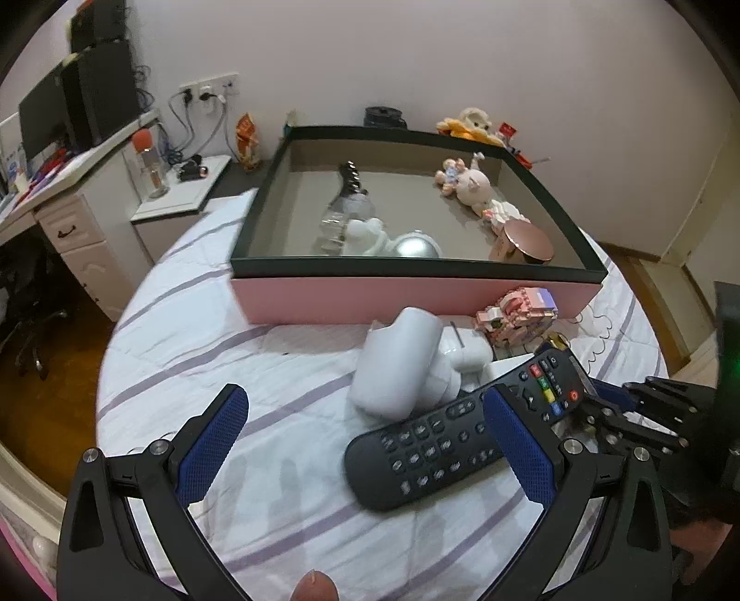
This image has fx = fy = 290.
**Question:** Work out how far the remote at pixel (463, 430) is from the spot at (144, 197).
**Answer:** About 1.150 meters.

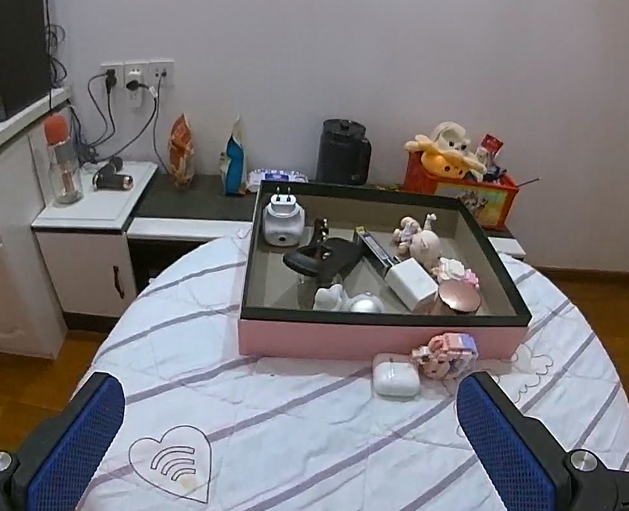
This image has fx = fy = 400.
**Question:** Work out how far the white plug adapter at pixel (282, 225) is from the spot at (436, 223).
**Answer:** About 0.224 meters.

